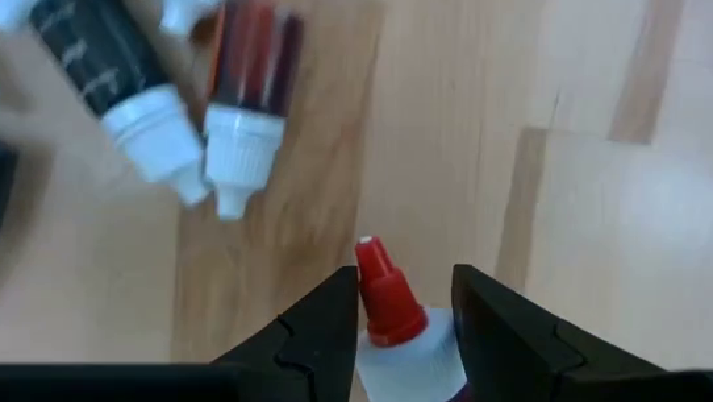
Operator: Please tell me the depth of pixel <41, 344> as seen from the camera.
Robot: 11.2 centimetres
Operator: Which has the larger distance to the camera, pixel <337, 124> or pixel <132, 103>?
Robot: pixel <337, 124>
Operator: How much distance separates the camera from pixel <503, 376>?
Robot: 7.3 centimetres
Operator: What's the distance from my viewpoint to the red-capped bottle located at <393, 334>?
Robot: 10.1 centimetres
